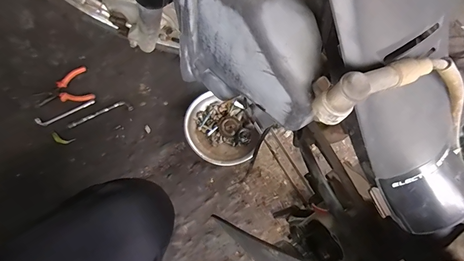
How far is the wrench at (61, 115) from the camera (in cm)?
81.2
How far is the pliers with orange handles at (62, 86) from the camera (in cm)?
83.3
